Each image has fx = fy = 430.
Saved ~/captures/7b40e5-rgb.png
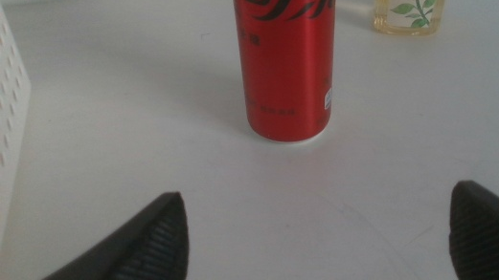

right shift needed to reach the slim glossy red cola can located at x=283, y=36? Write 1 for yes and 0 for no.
0
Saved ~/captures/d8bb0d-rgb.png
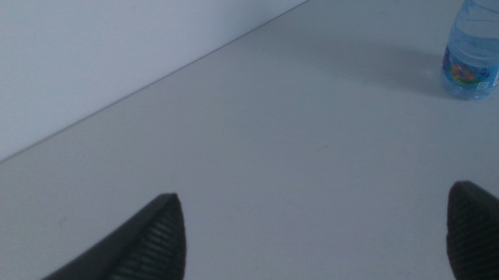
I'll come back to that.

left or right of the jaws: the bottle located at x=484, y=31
right
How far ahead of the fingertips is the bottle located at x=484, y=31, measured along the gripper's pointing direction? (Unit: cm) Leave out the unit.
31.7
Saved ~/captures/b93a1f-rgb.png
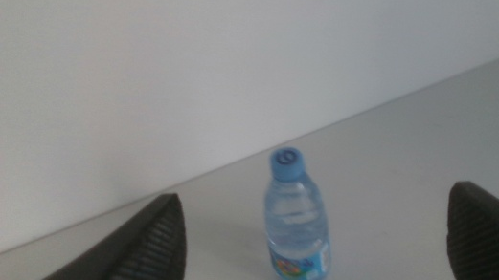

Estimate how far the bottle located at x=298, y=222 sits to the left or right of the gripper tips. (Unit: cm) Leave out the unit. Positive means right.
-1.2
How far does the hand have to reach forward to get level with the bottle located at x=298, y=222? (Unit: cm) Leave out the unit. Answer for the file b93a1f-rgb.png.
23.4
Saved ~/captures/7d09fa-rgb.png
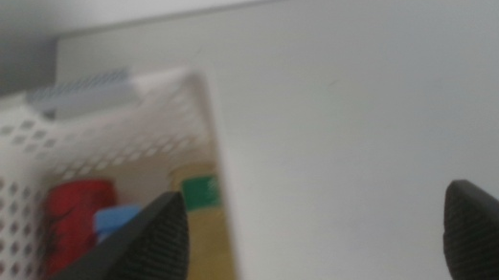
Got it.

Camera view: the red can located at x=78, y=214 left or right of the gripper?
left
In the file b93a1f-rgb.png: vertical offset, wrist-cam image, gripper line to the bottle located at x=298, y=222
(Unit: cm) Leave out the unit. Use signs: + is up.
-17.5
